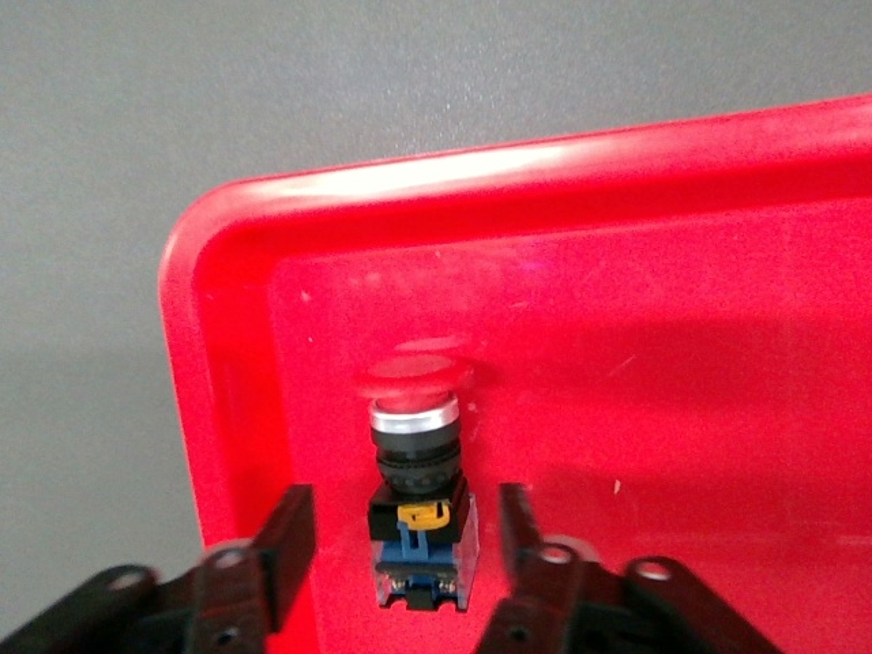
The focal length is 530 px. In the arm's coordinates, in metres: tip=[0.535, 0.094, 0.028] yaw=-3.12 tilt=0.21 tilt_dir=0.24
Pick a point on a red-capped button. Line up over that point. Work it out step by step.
Red-capped button: pixel (416, 450)
Where the gripper would land: (407, 531)
Error right in the image ≈ 0.002 m
Error up in the image ≈ 0.024 m
Image right, in the arm's axes = (cos(yaw), sin(yaw)) = (cos(-3.12), sin(-3.12)) = (-1.000, -0.022)
Image up, in the arm's axes = (-sin(yaw), cos(yaw)) = (0.022, -1.000)
Move = error right × image right + error up × image up = 0.002 × (-1.000, -0.022) + 0.024 × (0.022, -1.000) = (-0.001, -0.024) m
Target = tip + move = (0.535, 0.094) + (-0.001, -0.024) = (0.534, 0.070) m
Length of the move = √((-0.001)² + (-0.024)²) = 0.024 m
Lined up to begin with (within 0.02 m)? 0.024 ≥ 0.02, so no
